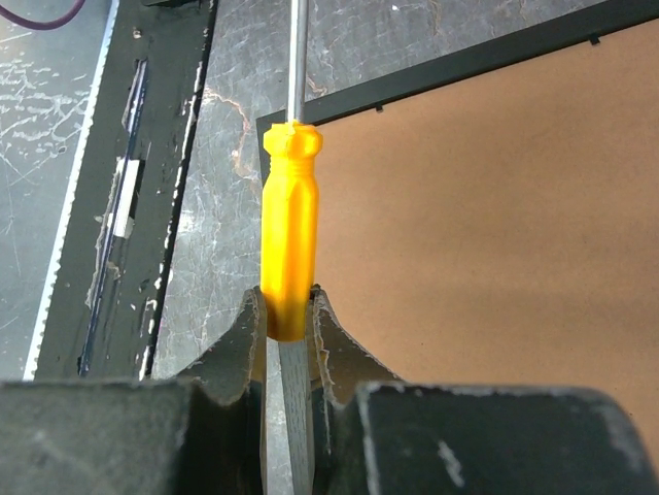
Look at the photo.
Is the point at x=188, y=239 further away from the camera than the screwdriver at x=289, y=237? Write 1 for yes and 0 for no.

1

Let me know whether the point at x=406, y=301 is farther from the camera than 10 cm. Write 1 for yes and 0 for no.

1

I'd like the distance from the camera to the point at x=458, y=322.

Around 25.1 cm

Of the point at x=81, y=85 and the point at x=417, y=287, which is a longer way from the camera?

The point at x=81, y=85

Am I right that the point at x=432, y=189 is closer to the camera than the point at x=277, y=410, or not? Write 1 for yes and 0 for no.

0

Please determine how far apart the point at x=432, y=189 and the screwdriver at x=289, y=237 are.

Around 16.4 cm

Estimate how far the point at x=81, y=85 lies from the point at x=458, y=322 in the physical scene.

Around 41.3 cm

